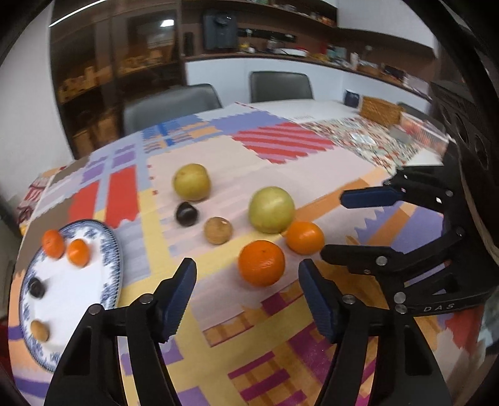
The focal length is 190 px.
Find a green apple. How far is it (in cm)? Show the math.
Pixel: (271, 210)
Opposite edges: (248, 208), (295, 212)
Apparent size = √((295 − 248)² + (212 − 208)²) = 47 px
True size ≈ 4.9 cm
Distance = focal length × true size / apparent size = 190 × 4.9 / 47 = 19.8 cm
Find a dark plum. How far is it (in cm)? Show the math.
Pixel: (186, 213)
Opposite edges: (176, 208), (196, 222)
Apparent size = √((196 − 176)² + (222 − 208)²) = 24 px
True size ≈ 2.8 cm
Distance = focal length × true size / apparent size = 190 × 2.8 / 24 = 22.2 cm
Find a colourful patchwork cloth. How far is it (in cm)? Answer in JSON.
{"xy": [312, 344], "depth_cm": 12.0}
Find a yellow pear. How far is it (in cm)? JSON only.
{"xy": [190, 182], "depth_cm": 21.6}
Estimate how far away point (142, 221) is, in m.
0.221
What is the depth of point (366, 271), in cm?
9.8
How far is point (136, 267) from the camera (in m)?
0.173
